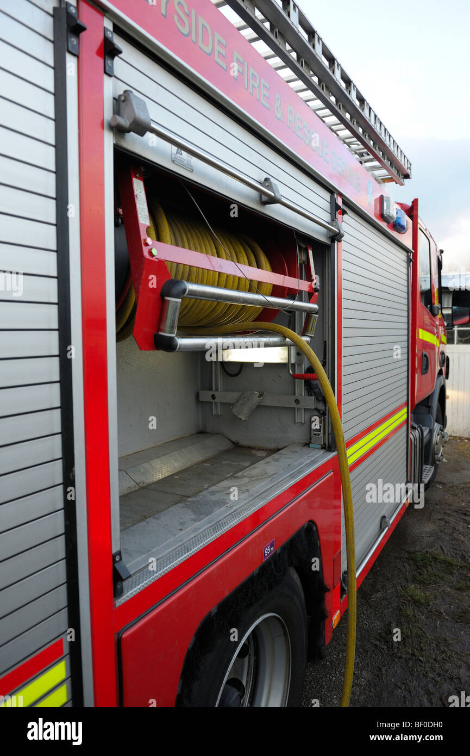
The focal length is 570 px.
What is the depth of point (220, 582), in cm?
132.4
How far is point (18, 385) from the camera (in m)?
0.921
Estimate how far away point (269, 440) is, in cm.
221.8
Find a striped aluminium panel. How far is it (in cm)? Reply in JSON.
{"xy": [375, 371], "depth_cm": 256.1}
